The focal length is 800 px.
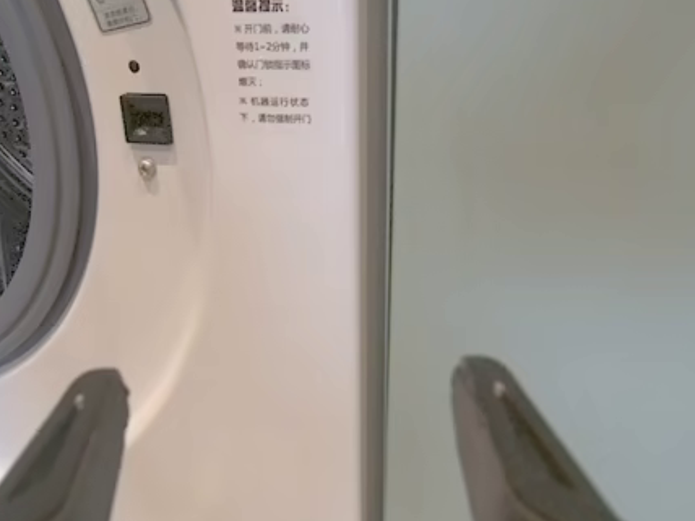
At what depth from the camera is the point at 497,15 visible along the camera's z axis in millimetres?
274

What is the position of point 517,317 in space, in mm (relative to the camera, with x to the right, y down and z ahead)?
(69, 24, 324)

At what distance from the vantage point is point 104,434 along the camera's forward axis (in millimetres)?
90

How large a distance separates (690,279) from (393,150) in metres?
0.121

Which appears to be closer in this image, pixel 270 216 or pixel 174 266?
pixel 270 216

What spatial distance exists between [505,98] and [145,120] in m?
0.156

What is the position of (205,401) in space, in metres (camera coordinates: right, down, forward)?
(-0.070, 0.071, 0.386)

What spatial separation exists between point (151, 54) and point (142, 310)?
0.131 meters

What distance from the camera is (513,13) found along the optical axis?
0.895 ft

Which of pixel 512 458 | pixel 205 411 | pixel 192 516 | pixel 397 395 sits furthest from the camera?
pixel 192 516

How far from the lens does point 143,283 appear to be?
385 millimetres

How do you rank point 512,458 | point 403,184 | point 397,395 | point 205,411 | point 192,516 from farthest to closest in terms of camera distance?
point 192,516
point 205,411
point 397,395
point 403,184
point 512,458

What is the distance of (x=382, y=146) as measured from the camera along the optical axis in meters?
0.311

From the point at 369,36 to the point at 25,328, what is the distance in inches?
10.03

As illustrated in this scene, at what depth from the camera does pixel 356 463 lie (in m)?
0.381

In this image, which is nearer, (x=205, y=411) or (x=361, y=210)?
(x=361, y=210)

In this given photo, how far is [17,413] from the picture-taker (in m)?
0.453

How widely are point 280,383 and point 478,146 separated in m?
0.147

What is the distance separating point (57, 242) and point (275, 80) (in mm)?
155

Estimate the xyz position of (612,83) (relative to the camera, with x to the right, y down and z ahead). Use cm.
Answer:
(9.0, -6.0, 27.6)

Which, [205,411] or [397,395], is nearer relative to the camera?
[397,395]

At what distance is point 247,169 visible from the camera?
32.2 cm

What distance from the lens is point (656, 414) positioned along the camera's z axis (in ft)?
1.082
